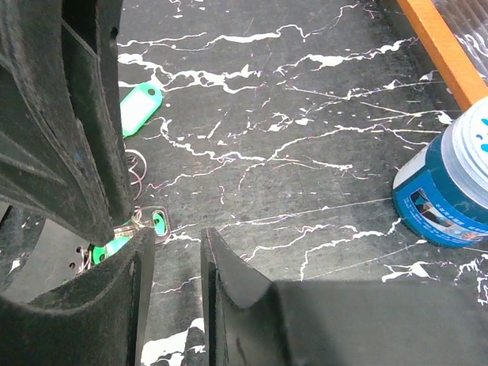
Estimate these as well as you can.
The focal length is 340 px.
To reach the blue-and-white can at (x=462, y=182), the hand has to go right.
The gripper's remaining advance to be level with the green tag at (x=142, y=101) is 0.134 metres.
